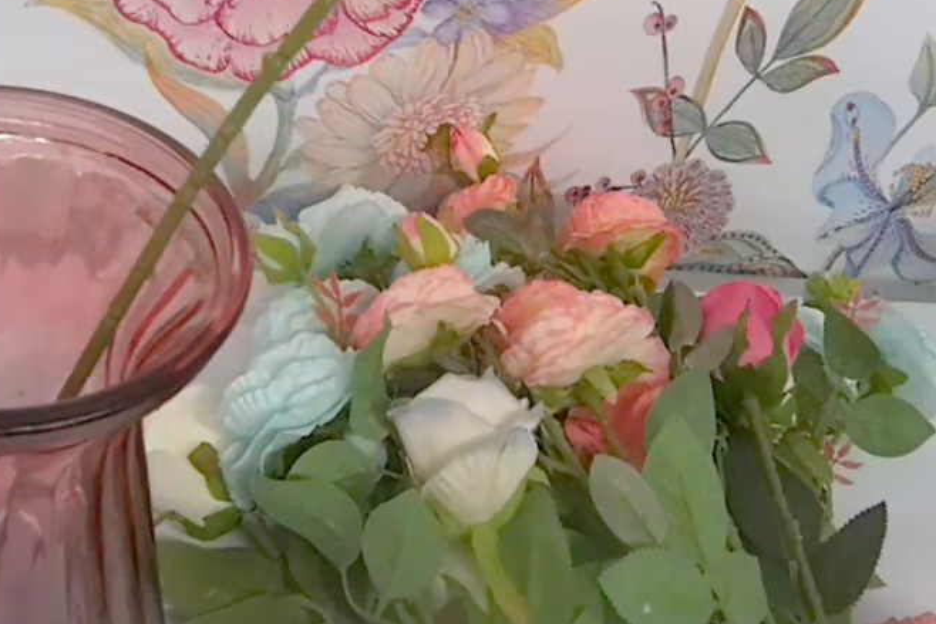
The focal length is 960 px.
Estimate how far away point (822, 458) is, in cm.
48.9
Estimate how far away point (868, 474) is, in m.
0.545
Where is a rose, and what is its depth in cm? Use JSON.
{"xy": [464, 425], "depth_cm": 35.8}
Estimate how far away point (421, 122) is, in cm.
54.1
